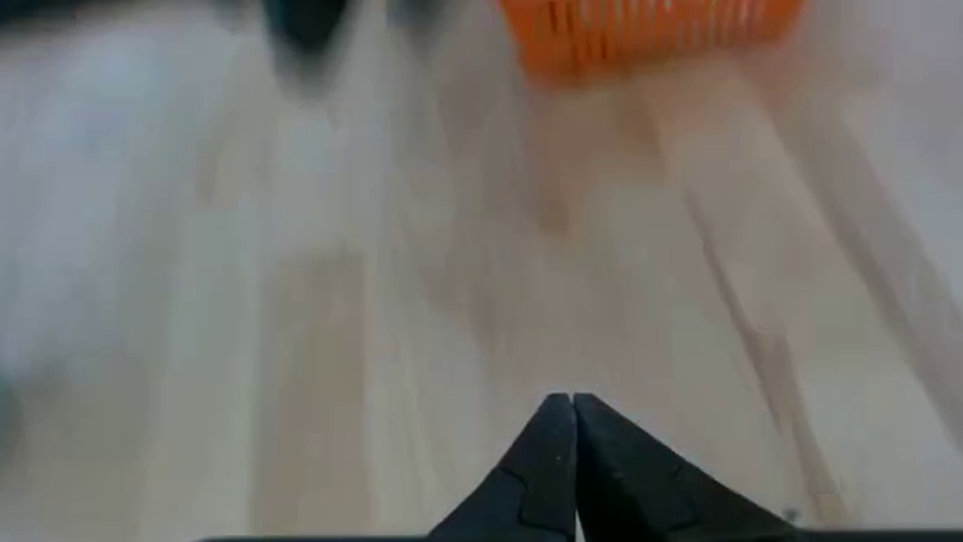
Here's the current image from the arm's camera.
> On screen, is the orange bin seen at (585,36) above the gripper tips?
yes
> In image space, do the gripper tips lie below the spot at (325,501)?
no
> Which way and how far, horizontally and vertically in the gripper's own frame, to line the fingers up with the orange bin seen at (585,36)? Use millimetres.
right by 21 millimetres; up by 88 millimetres
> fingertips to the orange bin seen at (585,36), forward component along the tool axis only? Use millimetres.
181 millimetres
